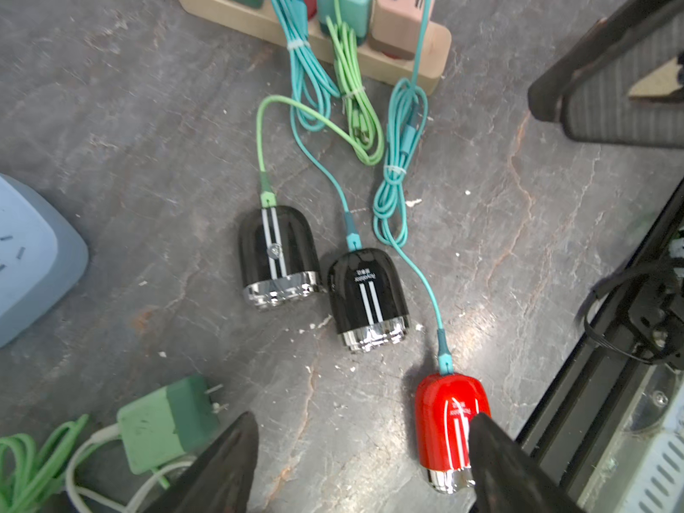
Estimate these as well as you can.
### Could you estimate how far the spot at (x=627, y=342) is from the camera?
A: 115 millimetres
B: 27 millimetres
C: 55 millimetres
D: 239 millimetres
D

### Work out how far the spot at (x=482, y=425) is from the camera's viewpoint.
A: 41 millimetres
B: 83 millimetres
B

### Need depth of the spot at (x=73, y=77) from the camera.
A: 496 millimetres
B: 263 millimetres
B

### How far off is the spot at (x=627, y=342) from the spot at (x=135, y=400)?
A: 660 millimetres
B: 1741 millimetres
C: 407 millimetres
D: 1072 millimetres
C

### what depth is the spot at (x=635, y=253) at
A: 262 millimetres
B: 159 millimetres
A

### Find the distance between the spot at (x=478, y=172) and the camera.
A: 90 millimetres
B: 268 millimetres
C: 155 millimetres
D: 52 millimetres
B

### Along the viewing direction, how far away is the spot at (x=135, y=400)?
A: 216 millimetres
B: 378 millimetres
A

